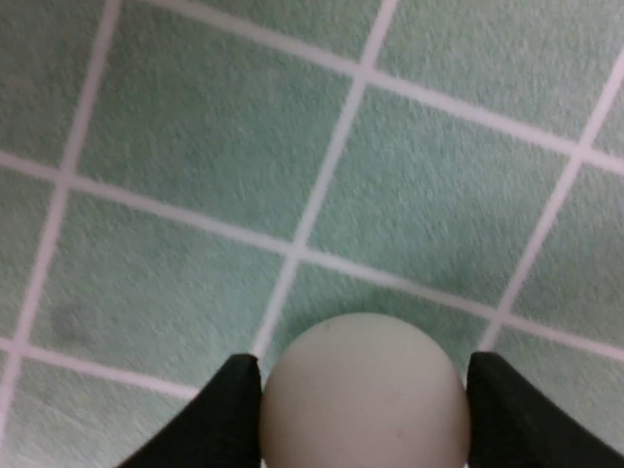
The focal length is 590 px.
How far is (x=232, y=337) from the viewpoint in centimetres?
13.3

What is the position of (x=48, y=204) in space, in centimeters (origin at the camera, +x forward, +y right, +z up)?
(12.6, -5.4, 0.6)

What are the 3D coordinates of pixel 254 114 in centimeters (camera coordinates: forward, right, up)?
(12.2, -1.2, 2.4)

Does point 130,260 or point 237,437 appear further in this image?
point 130,260

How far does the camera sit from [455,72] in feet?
0.398

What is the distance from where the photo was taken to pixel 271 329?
133 millimetres

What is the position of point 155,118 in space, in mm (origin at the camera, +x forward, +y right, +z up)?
(122, -31, 23)

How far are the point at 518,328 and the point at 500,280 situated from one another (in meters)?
0.013

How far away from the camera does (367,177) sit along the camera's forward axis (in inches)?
4.95

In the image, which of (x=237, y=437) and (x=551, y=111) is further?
(x=551, y=111)

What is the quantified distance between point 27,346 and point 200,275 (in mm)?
41

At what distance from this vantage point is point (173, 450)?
0.082 meters

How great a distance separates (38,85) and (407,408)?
94 mm

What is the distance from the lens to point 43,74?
0.120m

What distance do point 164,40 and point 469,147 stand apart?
66mm

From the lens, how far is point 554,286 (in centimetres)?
13.2

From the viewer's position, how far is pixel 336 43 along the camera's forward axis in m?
0.119

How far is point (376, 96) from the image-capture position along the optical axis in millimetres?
122

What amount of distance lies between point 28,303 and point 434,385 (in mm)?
87

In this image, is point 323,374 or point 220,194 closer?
point 323,374
